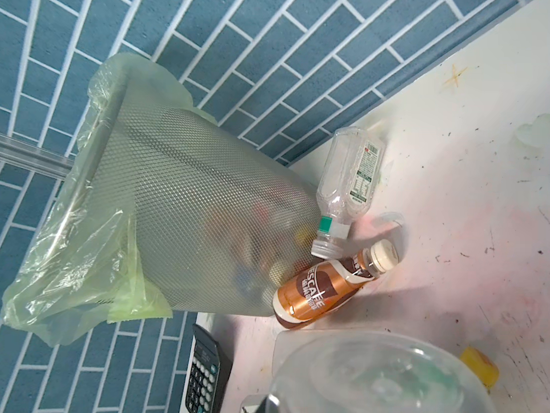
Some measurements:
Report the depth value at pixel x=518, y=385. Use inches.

Maybe 8.9 in.

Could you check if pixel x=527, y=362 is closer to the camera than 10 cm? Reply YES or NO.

NO

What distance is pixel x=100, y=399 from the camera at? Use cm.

72.4 cm from the camera.

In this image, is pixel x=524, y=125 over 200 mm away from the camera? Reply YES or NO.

YES

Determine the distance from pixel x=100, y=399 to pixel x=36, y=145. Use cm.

Around 46.1 cm.

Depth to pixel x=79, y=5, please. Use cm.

I'd say 49.1 cm.

